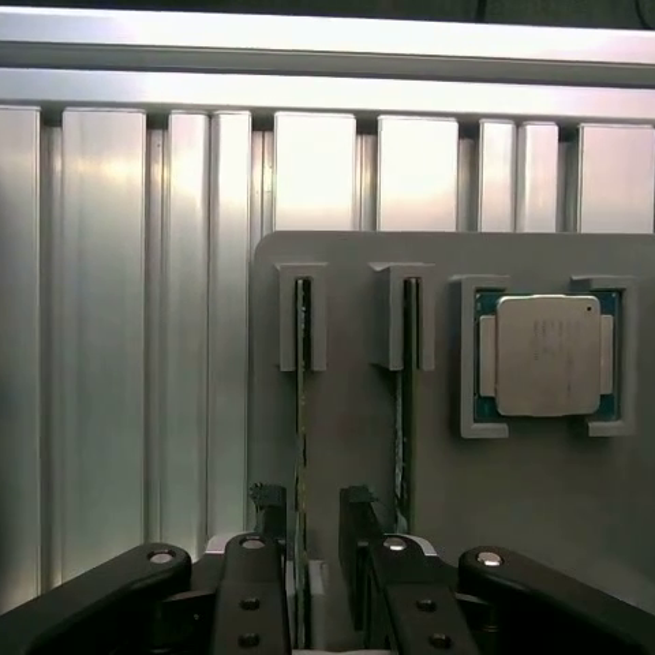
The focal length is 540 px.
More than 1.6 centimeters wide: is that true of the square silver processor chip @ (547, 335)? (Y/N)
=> Y.
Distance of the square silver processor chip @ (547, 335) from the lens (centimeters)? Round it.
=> About 19 centimeters from the camera.
